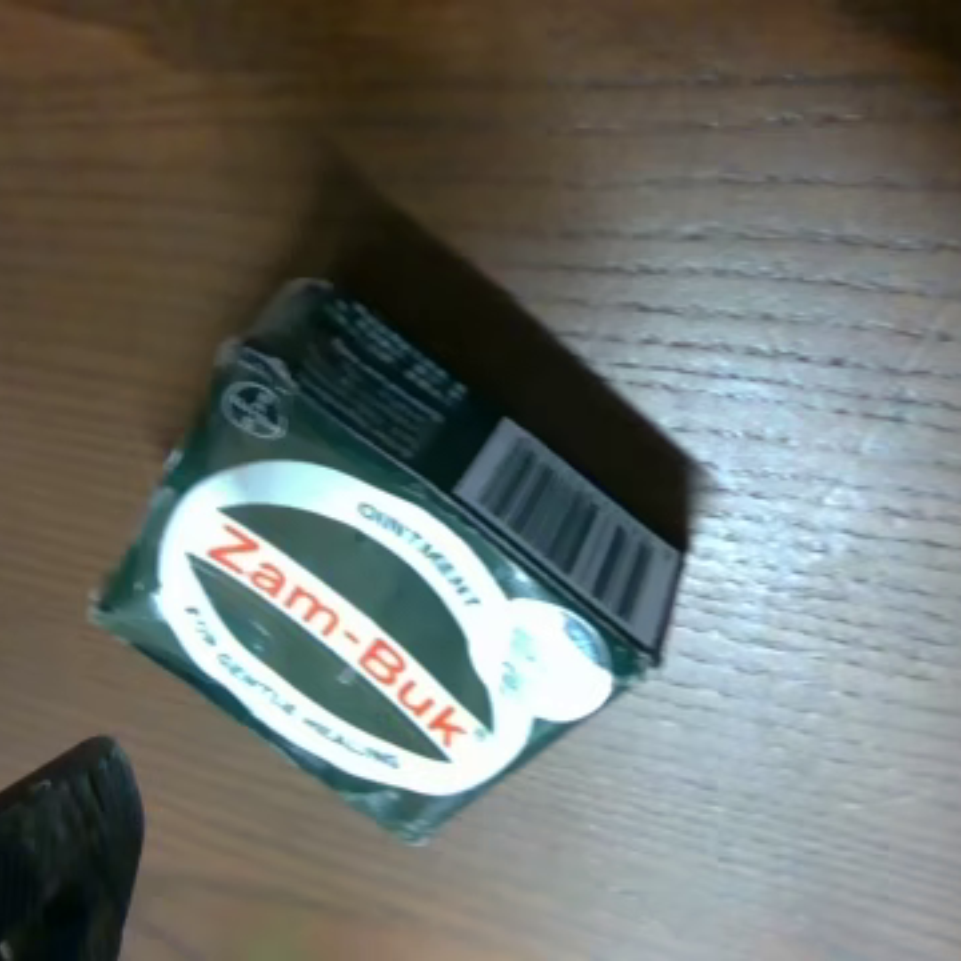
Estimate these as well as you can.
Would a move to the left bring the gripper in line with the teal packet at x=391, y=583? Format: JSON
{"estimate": true}
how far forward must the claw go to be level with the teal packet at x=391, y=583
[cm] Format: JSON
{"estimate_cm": 2.2}
